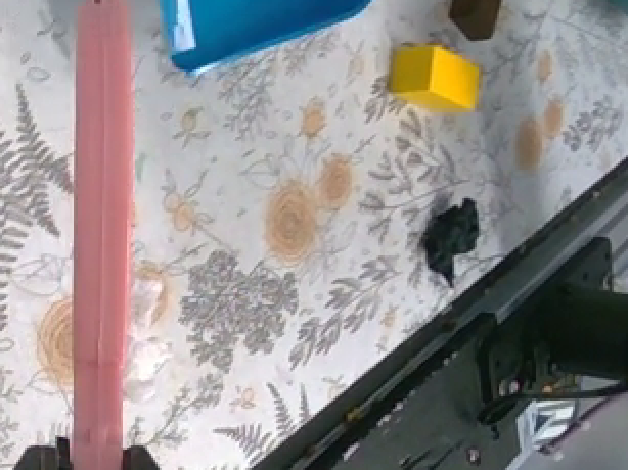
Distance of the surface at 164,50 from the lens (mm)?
382
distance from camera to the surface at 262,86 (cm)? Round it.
44
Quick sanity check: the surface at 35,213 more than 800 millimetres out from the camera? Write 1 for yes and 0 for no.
0
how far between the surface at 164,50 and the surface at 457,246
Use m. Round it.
0.25
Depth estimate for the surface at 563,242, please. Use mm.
726
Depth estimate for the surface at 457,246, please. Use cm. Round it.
57
